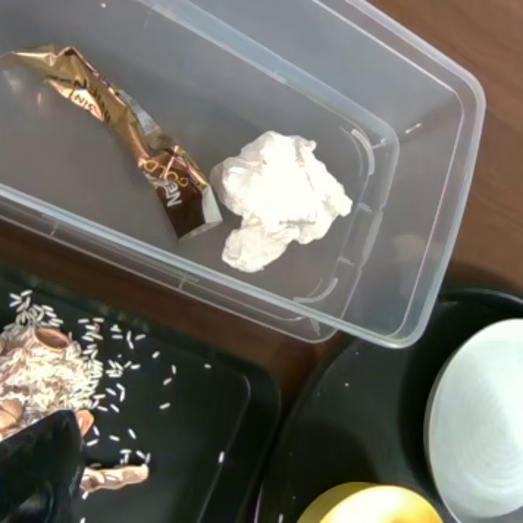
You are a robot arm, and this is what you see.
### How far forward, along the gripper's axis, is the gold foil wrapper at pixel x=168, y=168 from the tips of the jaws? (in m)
0.224 m

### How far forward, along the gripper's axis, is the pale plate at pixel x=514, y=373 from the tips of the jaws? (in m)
0.270 m

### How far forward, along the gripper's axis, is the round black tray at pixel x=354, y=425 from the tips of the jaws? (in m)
0.205 m

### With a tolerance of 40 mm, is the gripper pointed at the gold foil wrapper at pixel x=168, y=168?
No

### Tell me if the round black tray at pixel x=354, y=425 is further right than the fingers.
Yes

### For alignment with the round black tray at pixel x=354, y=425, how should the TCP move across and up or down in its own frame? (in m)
Right: 0.028 m / down: 0.200 m

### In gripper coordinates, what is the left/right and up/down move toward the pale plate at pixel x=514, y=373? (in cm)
Right: 17.6 cm / down: 20.3 cm

